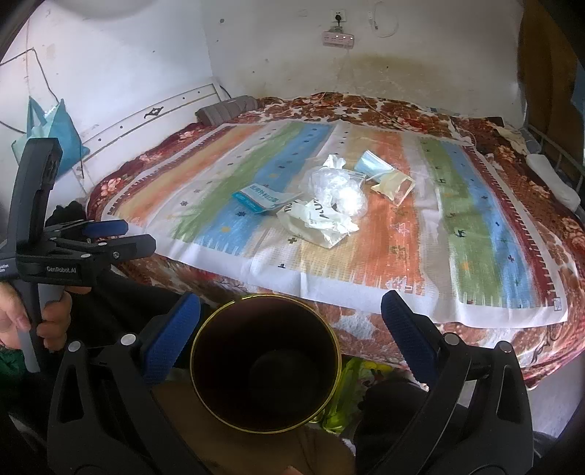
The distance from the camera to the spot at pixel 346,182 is 15in.
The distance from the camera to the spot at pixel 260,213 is 19in.
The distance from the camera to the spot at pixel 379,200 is 19in.
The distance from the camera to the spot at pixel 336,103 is 45in.
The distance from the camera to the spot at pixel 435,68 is 31in.
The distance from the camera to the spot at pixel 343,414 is 17in.
